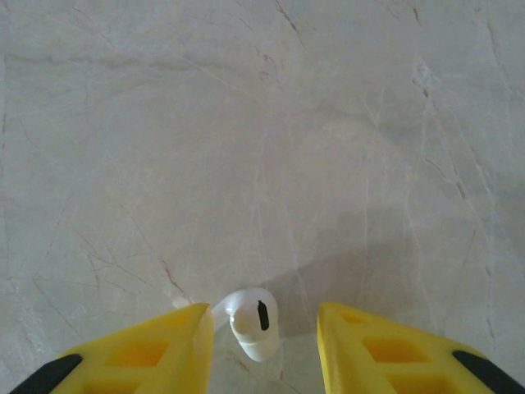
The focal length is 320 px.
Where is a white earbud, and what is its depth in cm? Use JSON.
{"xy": [250, 311], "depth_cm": 10.0}
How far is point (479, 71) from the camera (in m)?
0.098
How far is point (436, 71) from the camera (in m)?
0.102
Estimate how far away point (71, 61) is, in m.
0.146
